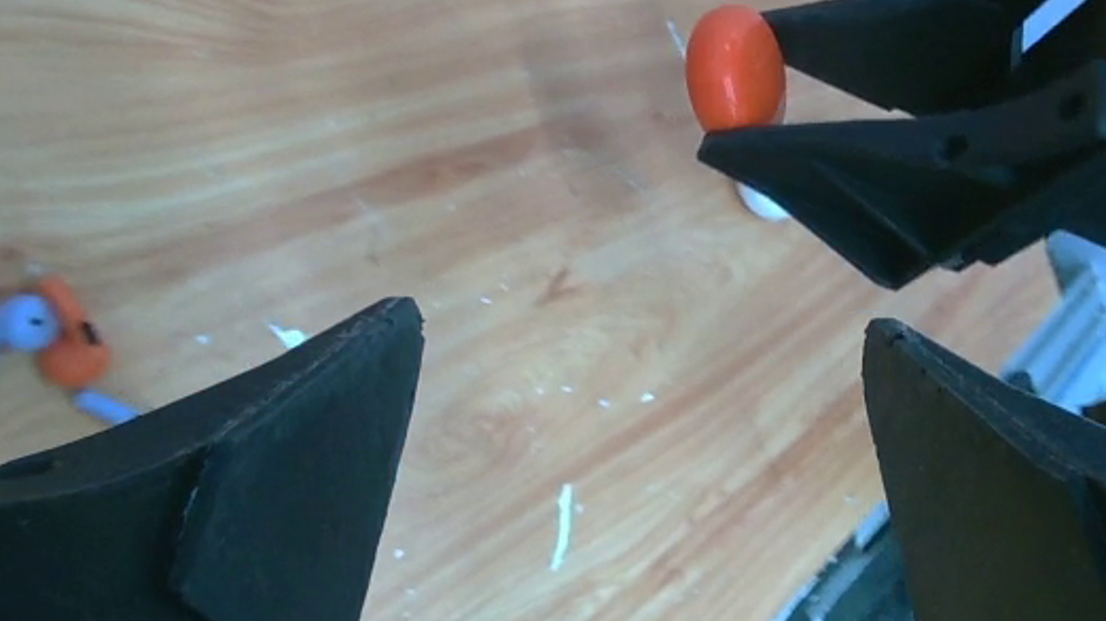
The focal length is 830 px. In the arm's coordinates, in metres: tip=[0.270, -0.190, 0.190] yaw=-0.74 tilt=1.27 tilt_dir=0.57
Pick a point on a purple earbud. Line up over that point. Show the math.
Purple earbud: at (24, 323)
Spot straight below the gripper: (293, 383)
Gap right in the picture ≈ -0.080 m
Gap up in the picture ≈ 0.009 m
Picture right, in the arm's axes = (cos(yaw), sin(yaw)) = (cos(-0.74), sin(-0.74)) = (0.738, -0.674)
Picture up, in the arm's axes = (-sin(yaw), cos(yaw)) = (0.674, 0.738)
Move = gap right × picture right + gap up × picture up = -0.080 × (0.738, -0.674) + 0.009 × (0.674, 0.738) = (-0.053, 0.061) m
Goal = tip + move = (0.270, -0.190) + (-0.053, 0.061) = (0.217, -0.129) m
Distance to move = √((-0.053)² + 0.061²) = 0.081 m
Already lined up (within 0.02 m)? 0.081 ≥ 0.02, so no
